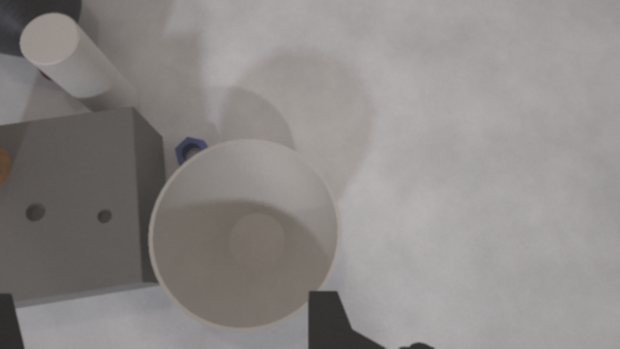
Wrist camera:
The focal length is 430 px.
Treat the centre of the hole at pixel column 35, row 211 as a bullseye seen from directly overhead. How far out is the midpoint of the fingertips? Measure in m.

0.12

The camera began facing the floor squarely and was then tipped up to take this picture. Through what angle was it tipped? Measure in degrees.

15

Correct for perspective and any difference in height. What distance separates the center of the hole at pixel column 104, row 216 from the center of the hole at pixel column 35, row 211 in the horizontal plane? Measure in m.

0.04

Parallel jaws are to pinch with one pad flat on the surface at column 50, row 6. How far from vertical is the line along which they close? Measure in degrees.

56

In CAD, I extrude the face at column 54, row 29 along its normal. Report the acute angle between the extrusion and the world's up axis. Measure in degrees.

0

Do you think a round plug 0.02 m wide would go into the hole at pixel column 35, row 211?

No

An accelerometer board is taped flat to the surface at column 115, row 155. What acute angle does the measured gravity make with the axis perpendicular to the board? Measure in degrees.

0

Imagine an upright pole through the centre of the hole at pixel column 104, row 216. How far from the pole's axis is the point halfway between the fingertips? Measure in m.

0.08

